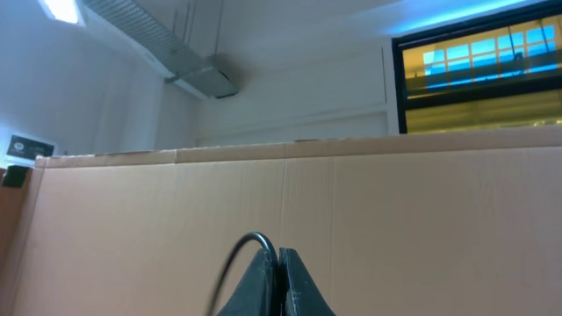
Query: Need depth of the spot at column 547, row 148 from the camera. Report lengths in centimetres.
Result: Around 41.0 cm.
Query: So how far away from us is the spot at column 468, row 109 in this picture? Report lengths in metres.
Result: It's 1.836 m away.
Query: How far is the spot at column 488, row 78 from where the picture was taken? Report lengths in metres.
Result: It's roughly 1.805 m from the lens.
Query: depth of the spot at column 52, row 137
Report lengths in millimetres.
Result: The depth is 2108 mm.
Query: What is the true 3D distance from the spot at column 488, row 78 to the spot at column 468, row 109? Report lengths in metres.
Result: About 0.224 m apart.
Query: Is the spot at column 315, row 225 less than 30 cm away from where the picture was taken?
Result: no
